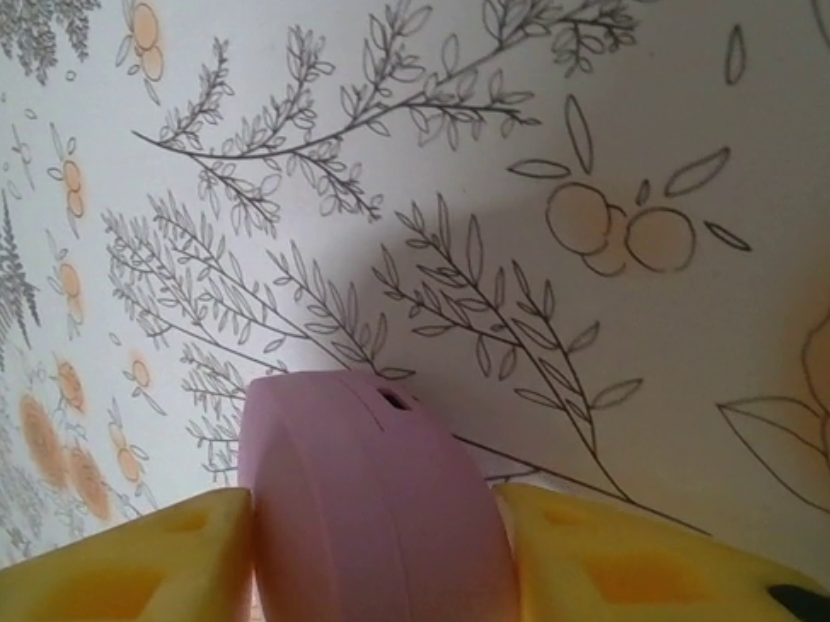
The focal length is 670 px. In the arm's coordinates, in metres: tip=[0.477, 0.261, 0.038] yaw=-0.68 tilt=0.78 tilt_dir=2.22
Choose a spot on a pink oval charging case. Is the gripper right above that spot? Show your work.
Pink oval charging case: at (377, 520)
Spot straight below the gripper: (374, 517)
Offset right in the picture ~ 0.008 m
Offset up in the picture ~ 0.008 m
Picture right, in the arm's axes = (cos(yaw), sin(yaw)) = (cos(-0.68), sin(-0.68)) = (0.778, -0.629)
Picture up, in the arm's axes = (-sin(yaw), cos(yaw)) = (0.629, 0.778)
Move = offset right * picture right + offset up * picture up = 0.008 * (0.778, -0.629) + 0.008 * (0.629, 0.778) = (0.011, 0.001) m
New position = tip + move = (0.477, 0.261) + (0.011, 0.001) = (0.488, 0.262) m
Length of the move = sqrt(0.011**2 + 0.001**2) = 0.011 m
Lined up (within 0.02 m)? 0.011 < 0.02, so yes
